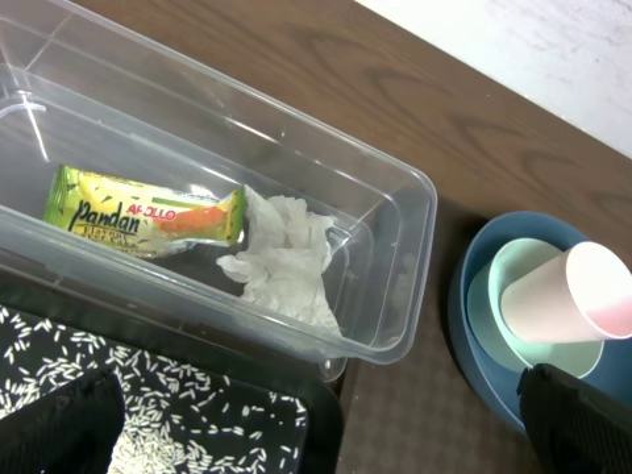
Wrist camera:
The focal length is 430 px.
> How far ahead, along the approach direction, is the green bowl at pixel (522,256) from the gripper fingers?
I'd say 25.4cm.
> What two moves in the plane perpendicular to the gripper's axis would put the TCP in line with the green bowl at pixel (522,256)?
Move 17.6cm to the right and 10.4cm down.
